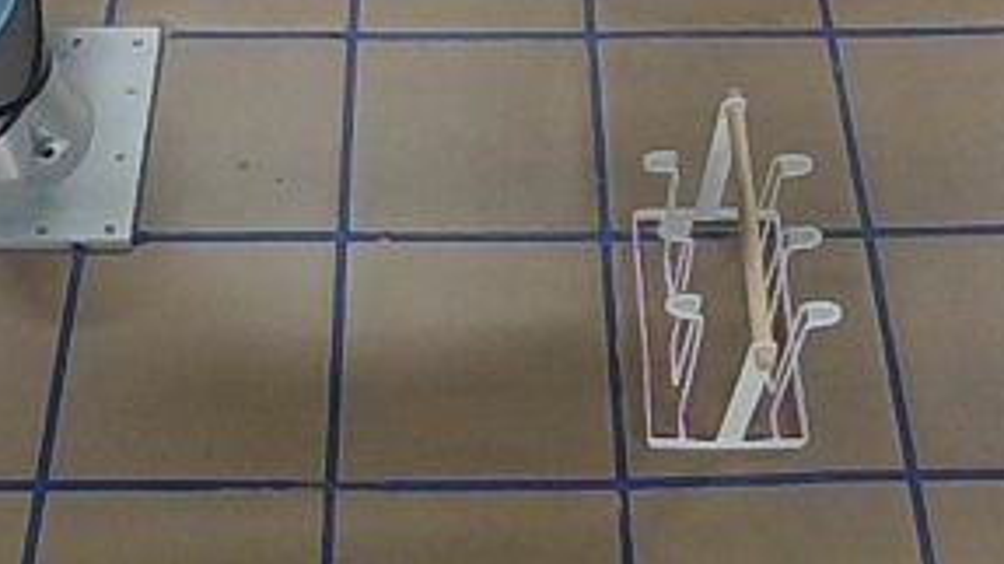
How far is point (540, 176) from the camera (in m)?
1.217
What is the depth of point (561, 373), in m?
1.111
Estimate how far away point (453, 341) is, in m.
1.129
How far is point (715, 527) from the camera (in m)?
1.044
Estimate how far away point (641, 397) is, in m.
1.094
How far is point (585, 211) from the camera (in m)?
1.193
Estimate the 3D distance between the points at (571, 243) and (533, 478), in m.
0.234
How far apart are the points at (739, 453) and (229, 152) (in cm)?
54.8
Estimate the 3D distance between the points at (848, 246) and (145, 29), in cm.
71.5
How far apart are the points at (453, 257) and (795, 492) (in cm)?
36.1
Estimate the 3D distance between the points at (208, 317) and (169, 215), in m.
0.115
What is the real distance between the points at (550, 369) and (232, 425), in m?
0.275
